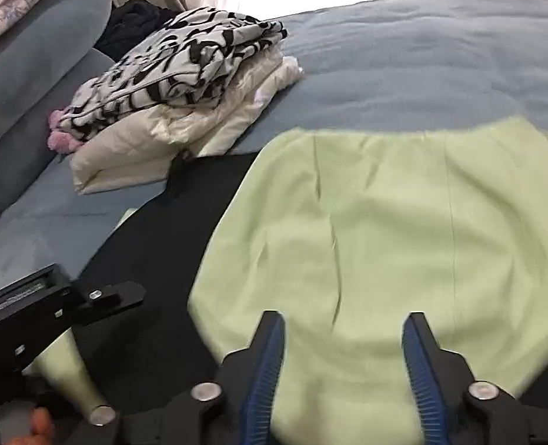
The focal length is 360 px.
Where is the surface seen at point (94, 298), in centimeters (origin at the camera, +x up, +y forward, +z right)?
(-5.8, 25.7, -14.4)

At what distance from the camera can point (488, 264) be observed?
202 millimetres

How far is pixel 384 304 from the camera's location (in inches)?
8.49

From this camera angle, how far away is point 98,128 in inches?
23.78

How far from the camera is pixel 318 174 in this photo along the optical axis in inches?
12.33

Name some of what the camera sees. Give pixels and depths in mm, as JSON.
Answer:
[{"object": "rounded green hood", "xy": [386, 267], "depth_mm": 234}]

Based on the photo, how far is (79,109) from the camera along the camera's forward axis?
24.88 inches

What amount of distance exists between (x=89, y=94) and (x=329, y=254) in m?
0.659

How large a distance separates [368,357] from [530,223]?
0.147m

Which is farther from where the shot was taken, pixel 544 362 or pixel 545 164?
pixel 545 164

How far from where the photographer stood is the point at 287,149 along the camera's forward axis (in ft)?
1.134

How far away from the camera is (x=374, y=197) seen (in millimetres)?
270

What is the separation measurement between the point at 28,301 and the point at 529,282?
0.338 m

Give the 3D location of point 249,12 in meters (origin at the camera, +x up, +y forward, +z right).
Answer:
(0.953, 1.449, -0.146)

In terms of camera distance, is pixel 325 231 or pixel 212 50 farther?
pixel 212 50

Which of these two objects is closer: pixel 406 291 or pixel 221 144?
pixel 406 291

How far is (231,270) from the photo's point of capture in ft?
0.919

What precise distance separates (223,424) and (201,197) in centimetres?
32.9
